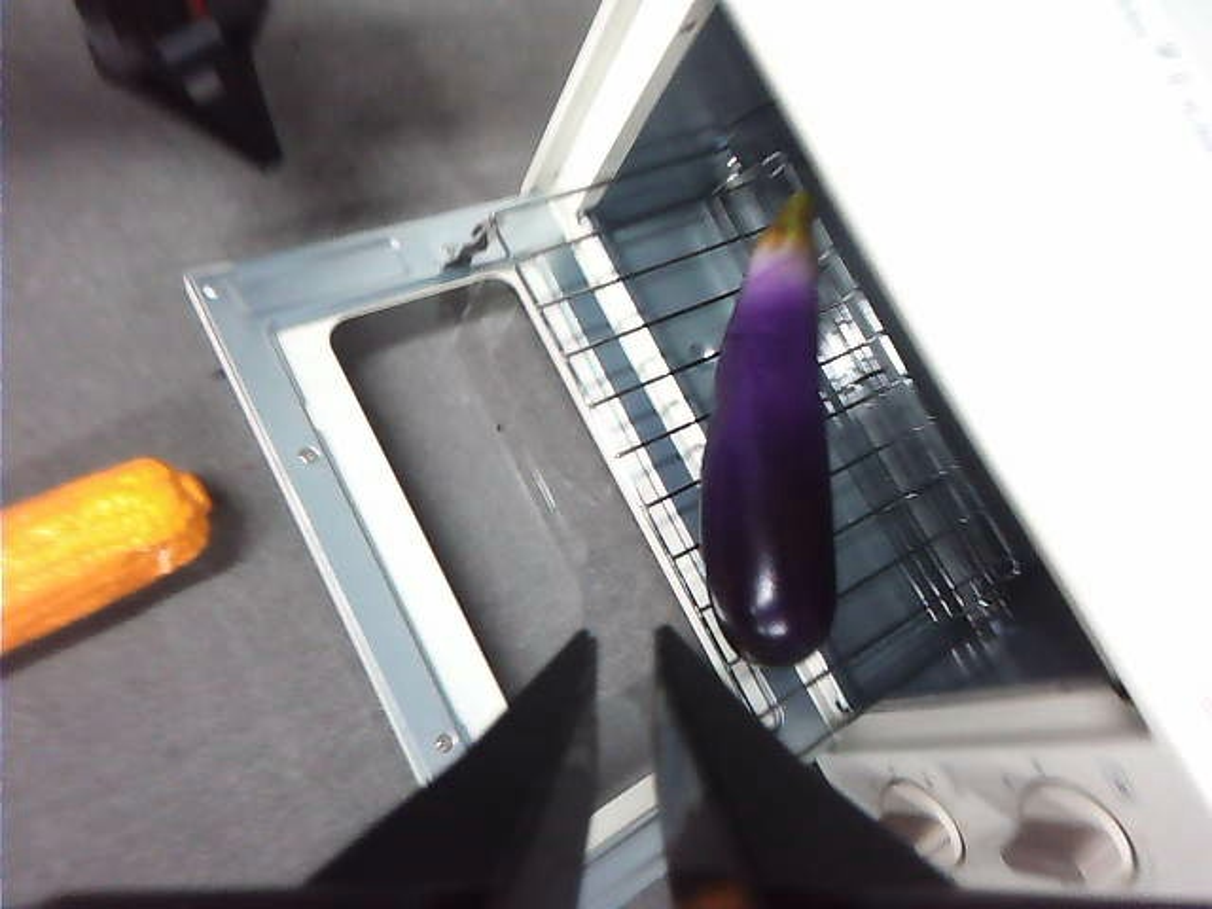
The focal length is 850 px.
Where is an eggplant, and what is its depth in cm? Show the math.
Location: (766, 464)
Edges: (708, 432), (825, 427)
Size in pixels = √((825 − 708)² + (432 − 427)²) = 117 px
Physical size ≈ 4.5 cm
Distance from the camera = focal length × physical size / size in pixels = 850 × 4.5 / 117 = 32.7 cm
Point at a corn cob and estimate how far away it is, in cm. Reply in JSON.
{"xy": [95, 546], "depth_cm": 29.5}
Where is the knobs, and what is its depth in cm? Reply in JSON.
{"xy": [923, 824], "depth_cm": 32.6}
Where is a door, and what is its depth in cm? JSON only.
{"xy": [358, 550], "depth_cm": 33.4}
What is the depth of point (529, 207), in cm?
38.1
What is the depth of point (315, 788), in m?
0.334
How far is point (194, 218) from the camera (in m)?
0.388
